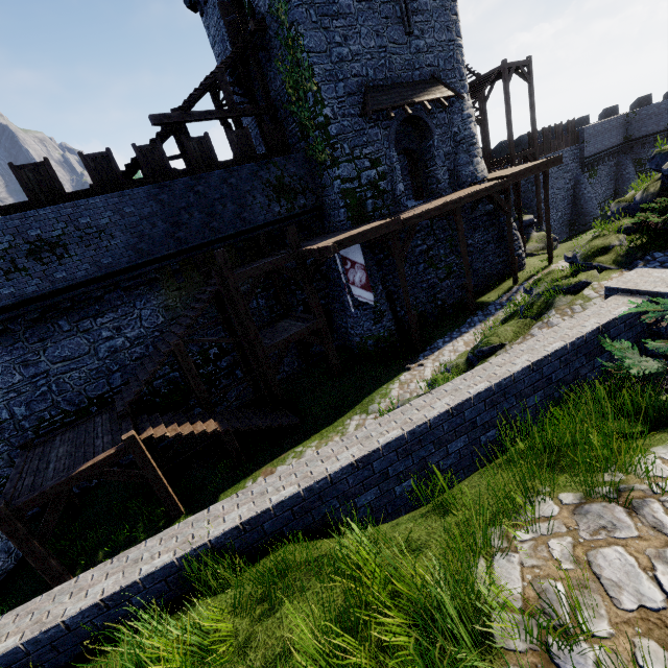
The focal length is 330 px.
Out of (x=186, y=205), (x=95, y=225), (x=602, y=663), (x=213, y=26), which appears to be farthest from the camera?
(x=213, y=26)

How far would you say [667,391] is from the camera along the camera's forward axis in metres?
5.34

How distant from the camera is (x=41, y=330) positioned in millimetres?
11883

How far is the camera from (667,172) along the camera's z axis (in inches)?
489

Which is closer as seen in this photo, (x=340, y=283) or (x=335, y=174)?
(x=335, y=174)

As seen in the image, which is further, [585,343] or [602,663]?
[585,343]

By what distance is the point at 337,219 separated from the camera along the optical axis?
16.8m

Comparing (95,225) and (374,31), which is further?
(374,31)

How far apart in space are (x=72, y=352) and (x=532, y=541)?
15.2 m

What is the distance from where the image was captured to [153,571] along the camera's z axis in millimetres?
3578

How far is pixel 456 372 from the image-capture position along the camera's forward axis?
36.4 ft

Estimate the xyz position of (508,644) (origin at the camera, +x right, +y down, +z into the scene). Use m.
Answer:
(1.14, 2.03, 2.18)

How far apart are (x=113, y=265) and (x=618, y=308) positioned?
15.0 metres

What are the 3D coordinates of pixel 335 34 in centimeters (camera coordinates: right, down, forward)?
(7, -1265, 1412)

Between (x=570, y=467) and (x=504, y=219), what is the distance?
66.1 ft

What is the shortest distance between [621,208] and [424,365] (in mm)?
11833

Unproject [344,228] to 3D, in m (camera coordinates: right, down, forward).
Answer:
(0.54, -5.18, 16.34)

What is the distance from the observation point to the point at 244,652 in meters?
2.63

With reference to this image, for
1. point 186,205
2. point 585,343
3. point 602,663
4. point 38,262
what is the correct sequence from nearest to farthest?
1. point 602,663
2. point 585,343
3. point 38,262
4. point 186,205

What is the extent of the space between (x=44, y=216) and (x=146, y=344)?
18.2 feet

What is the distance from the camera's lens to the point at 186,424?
11.0m

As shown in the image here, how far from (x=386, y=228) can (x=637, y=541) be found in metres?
12.4

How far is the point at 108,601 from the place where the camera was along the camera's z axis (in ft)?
11.4
